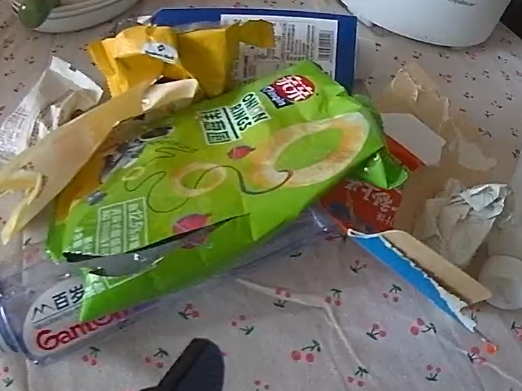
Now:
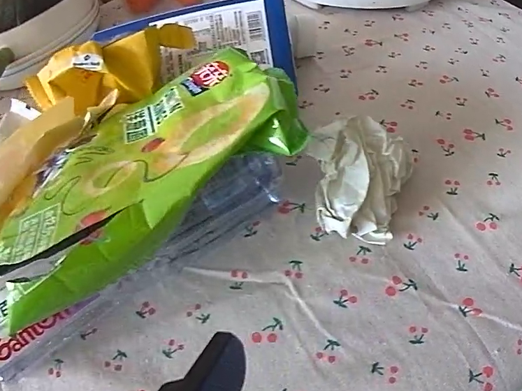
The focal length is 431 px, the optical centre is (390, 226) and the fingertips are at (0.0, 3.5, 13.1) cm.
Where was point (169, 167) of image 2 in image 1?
[273, 183]
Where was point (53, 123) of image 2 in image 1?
[128, 113]
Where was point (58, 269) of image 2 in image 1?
[152, 268]
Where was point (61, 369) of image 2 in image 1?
[97, 357]
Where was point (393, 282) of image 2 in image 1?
[417, 323]
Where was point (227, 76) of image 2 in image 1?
[313, 94]
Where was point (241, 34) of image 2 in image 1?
[310, 50]
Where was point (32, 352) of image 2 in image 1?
[78, 344]
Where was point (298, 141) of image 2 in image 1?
[394, 177]
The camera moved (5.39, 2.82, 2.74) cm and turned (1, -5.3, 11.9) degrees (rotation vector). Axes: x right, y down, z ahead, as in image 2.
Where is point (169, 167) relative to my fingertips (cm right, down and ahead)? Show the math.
Match in image 1: (273, 183)
Lens distortion: too large to triangulate
Estimated depth: about 16.0 cm
Right of the camera: about -9.1 cm
Down from the camera: about -2.4 cm
From the fingertips = (right, down, depth) - fingertips = (-9.1, -2.4, 16.0) - (0.0, 3.5, 13.1) = (-9.1, -5.9, 2.9) cm
Between the fingers? no
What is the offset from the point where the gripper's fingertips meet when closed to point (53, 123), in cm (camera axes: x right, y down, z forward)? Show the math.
Match in image 1: (128, 113)
Lens distortion: too large to triangulate
Estimated depth: about 18.8 cm
Right of the camera: about -19.6 cm
Down from the camera: about -6.0 cm
From the fingertips = (right, down, depth) - fingertips = (-19.6, -6.0, 18.8) - (0.0, 3.5, 13.1) = (-19.6, -9.5, 5.7) cm
Between the fingers? no
